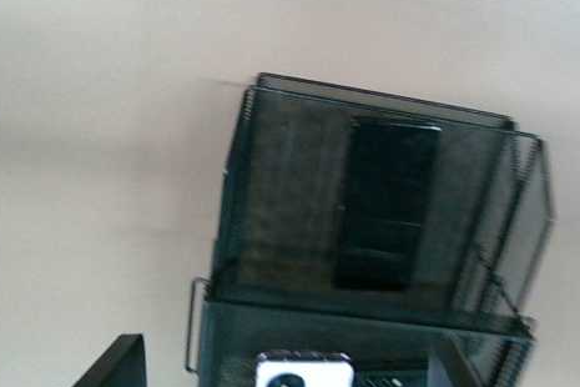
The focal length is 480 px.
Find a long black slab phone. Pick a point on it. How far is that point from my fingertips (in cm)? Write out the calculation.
Where the fingertips would meet: at (291, 348), depth ≈ 16.4 cm
Long black slab phone: at (387, 201), depth ≈ 47.8 cm
Ahead = object depth - fingertip depth = 47.8 - 16.4 = 31.4 cm
Right of the fingertips ≈ 7.4 cm
Down from the fingertips ≈ -3.2 cm
Distance = √(ahead² + right² + down²) = √(31.4² + 7.4² + (-3.2)²) = 32.4 cm
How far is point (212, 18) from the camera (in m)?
0.418
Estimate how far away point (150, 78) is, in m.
0.434
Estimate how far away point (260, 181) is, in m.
0.467
